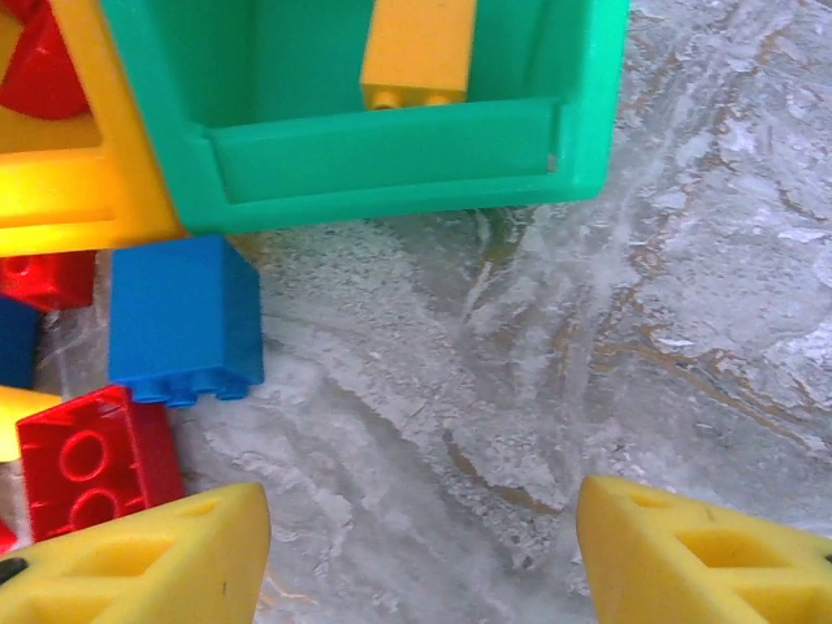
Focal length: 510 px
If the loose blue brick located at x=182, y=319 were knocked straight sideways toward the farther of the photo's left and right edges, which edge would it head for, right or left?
Right.
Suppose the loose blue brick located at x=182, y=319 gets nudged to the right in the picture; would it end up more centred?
Yes.
